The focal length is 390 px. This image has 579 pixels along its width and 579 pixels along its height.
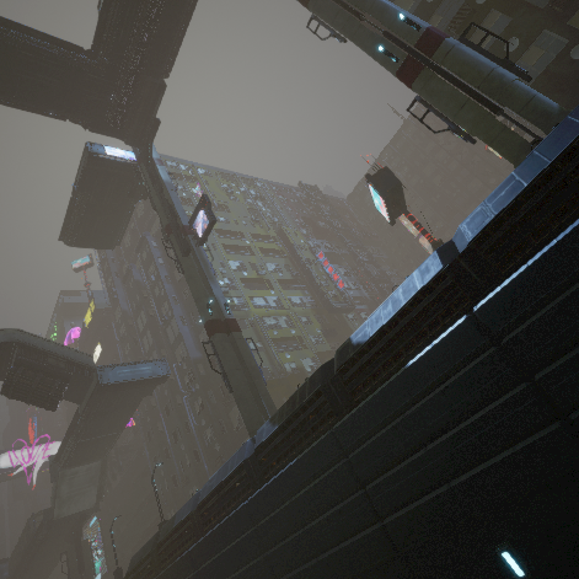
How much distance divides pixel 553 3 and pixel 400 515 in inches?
881

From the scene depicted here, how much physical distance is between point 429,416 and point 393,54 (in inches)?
566

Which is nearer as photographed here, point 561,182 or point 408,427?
point 561,182

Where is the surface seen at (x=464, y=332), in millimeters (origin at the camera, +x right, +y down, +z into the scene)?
(4287, 1027, 9891)

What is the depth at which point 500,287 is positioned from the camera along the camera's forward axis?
30.5ft

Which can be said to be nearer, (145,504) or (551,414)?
(551,414)

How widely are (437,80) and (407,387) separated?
11.7m

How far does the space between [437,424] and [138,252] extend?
4672cm

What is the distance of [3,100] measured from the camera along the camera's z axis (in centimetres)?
2653

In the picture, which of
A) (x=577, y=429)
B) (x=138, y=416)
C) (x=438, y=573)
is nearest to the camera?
(x=577, y=429)

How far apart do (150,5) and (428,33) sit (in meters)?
20.3

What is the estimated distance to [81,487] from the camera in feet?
146

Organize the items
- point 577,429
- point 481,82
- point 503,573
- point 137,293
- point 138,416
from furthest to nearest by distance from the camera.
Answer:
1. point 137,293
2. point 138,416
3. point 481,82
4. point 503,573
5. point 577,429

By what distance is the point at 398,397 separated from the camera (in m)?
11.2

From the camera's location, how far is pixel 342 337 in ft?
175

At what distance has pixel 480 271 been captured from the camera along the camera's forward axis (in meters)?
10.0

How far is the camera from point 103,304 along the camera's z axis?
6626 cm

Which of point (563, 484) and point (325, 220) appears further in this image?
point (325, 220)

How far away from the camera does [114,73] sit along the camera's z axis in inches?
1107

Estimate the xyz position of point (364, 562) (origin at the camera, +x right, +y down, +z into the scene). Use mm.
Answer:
(2173, 7926, 12138)

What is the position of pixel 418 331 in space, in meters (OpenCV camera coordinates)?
(3.62, 1.14, 11.28)

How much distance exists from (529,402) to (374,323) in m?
4.79

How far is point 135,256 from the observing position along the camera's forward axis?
54693 millimetres
